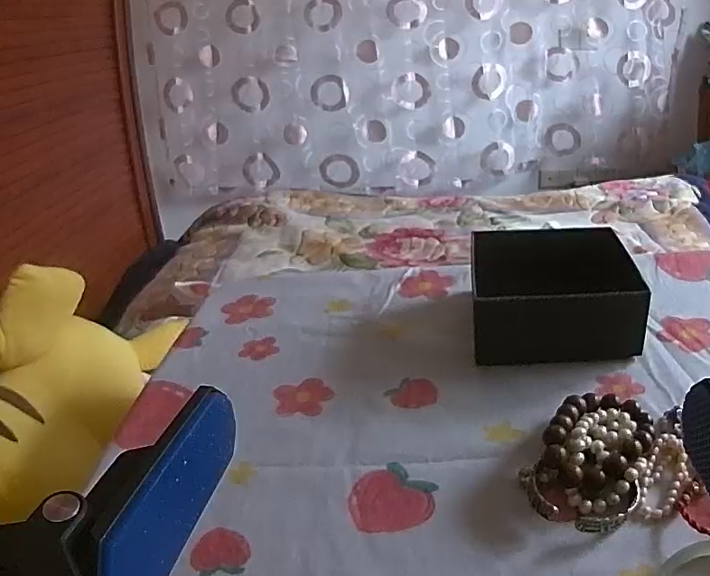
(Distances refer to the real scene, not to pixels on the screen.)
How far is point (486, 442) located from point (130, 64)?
4.193ft

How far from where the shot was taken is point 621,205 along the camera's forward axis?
1.33 meters

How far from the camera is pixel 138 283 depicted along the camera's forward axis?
1189 millimetres

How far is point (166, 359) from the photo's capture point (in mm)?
452

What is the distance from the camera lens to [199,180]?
2.29 metres

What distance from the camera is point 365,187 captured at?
2.26 m

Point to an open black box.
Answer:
(557,295)

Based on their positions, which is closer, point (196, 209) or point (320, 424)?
point (320, 424)

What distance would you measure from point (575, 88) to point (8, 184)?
200.0cm

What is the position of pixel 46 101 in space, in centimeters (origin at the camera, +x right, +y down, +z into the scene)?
(-61.3, -33.2, 91.2)

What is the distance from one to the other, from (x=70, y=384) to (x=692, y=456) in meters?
0.68

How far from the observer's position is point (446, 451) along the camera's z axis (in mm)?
324

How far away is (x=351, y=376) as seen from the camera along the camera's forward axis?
0.41 m

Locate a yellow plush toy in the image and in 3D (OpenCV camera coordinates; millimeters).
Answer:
[27, 404], at (-390, 142, 563)

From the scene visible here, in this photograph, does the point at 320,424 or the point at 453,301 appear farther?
the point at 453,301

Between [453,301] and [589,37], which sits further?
[589,37]

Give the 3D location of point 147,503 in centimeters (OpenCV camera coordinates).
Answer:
(-3.5, 3.5, 8.2)

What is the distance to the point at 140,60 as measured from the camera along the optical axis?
2074 millimetres

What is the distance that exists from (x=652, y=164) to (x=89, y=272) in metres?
2.14
